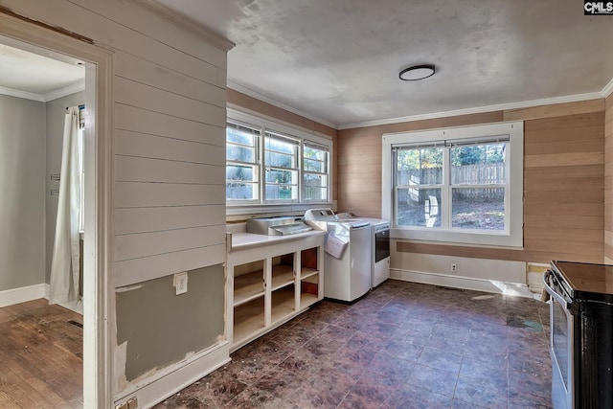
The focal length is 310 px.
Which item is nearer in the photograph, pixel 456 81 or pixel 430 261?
pixel 456 81

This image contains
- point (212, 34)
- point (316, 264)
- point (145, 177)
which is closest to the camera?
point (145, 177)

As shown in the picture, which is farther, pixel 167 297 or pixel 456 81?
pixel 456 81

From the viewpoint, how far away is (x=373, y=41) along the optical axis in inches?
92.3

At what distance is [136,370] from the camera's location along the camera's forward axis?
6.04 ft

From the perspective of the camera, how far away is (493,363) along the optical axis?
7.79 ft

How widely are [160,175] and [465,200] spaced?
3.89 m

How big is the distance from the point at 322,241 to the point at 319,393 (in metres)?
1.84

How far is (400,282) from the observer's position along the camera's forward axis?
181 inches

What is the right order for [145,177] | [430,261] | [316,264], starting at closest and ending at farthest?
[145,177], [316,264], [430,261]

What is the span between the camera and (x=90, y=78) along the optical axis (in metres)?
1.66

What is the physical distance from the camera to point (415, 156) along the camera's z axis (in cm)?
466

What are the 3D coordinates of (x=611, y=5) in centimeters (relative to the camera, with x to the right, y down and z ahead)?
(187, -122, 193)

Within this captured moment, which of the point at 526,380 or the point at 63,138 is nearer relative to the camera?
the point at 526,380

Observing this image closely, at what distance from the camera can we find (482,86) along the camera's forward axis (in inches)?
130

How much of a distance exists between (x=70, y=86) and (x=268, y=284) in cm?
303

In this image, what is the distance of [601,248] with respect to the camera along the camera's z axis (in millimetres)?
3529

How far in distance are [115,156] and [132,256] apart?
0.57m

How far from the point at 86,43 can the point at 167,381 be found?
198cm

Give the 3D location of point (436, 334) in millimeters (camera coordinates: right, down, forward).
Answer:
(1185, 1190, 2877)

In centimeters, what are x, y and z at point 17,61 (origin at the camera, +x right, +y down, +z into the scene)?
(-253, -125, 276)

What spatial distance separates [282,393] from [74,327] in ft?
7.47

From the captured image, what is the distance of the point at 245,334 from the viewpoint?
2.68m
